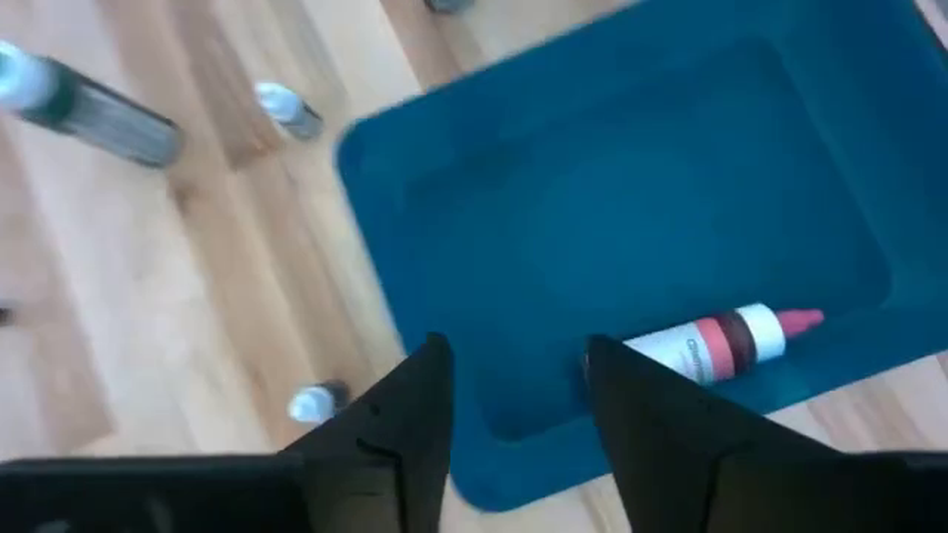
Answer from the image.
### Which of the blue tray @ [622, 178] and the pink-topped food coloring bottle @ [722, 341] is closer to the fingertips?
A: the blue tray
B: the pink-topped food coloring bottle
B

